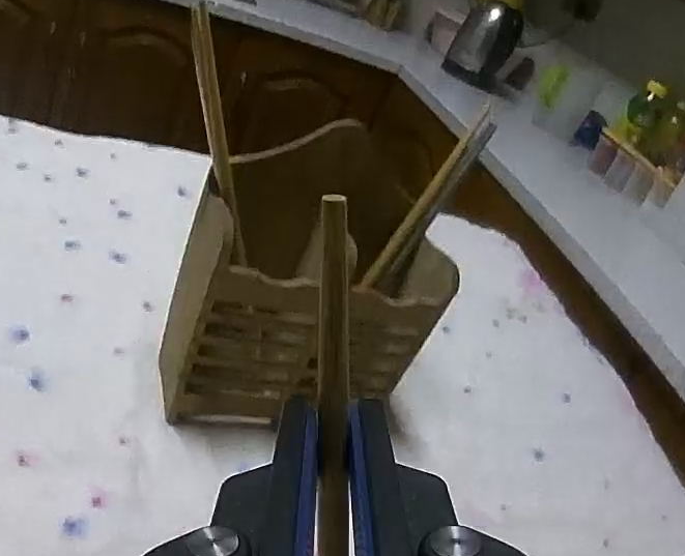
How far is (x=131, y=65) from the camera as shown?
1.234 m

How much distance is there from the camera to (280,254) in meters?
0.390

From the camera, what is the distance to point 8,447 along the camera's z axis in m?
0.299

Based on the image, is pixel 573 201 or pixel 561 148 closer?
pixel 573 201

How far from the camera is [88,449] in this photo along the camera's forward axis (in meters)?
0.323

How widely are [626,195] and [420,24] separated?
101.3 cm

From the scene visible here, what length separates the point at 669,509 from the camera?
1.597 ft

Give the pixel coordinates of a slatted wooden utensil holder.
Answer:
(301,347)

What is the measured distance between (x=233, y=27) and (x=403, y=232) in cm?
101.6

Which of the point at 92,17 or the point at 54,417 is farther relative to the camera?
the point at 92,17

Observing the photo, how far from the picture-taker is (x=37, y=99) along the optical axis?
1210 mm

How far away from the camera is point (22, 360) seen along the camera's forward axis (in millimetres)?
352

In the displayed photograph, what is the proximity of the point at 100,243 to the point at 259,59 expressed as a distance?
0.946m

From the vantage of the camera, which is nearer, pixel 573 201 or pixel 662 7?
pixel 573 201

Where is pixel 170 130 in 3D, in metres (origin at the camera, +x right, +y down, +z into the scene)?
(-0.380, -0.324, 1.350)

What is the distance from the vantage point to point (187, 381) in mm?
356

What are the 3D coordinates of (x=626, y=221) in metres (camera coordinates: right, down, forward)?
(0.495, -0.096, 1.034)

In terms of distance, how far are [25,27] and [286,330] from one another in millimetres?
1113
